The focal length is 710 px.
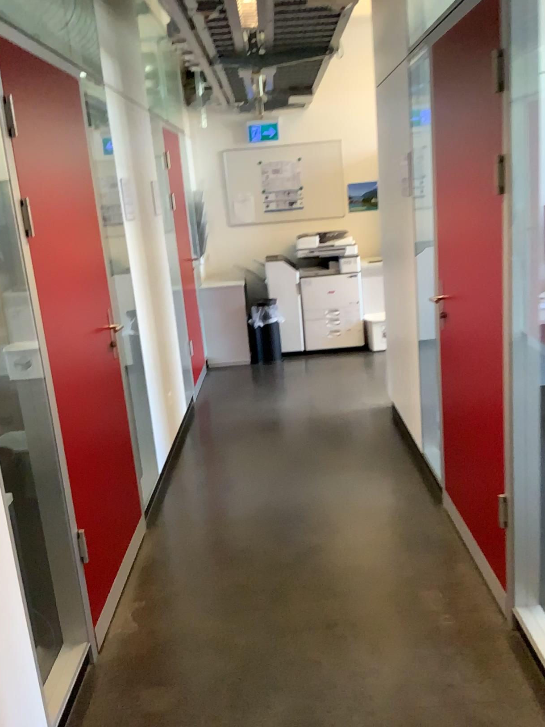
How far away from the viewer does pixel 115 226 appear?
354 centimetres

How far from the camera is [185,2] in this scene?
2.82 metres

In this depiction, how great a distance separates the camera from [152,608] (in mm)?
2873

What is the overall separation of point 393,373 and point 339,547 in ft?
5.40

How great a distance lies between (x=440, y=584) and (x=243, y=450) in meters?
1.89

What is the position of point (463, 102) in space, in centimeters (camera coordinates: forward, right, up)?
(250, 67, 92)

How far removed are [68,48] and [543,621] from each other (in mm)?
2942

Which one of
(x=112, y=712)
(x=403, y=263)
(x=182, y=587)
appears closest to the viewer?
(x=112, y=712)

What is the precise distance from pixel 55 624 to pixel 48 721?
36cm

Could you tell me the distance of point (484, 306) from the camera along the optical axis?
248cm

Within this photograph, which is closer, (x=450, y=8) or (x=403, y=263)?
(x=450, y=8)

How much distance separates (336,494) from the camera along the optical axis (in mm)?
3761

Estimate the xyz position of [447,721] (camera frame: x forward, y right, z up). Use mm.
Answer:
(2111, 520, -1068)

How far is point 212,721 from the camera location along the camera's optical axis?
220 centimetres

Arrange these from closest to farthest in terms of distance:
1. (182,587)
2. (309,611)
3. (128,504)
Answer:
(309,611) → (182,587) → (128,504)

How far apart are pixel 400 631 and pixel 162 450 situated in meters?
2.07

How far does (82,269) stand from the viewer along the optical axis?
2.94 meters

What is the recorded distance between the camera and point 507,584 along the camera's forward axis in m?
2.50

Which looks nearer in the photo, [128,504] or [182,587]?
[182,587]

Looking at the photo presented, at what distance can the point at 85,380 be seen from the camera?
2865mm

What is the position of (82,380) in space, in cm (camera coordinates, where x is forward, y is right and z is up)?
(282, -75, -7)

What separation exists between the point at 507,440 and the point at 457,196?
0.96 m

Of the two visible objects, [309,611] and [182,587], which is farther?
[182,587]
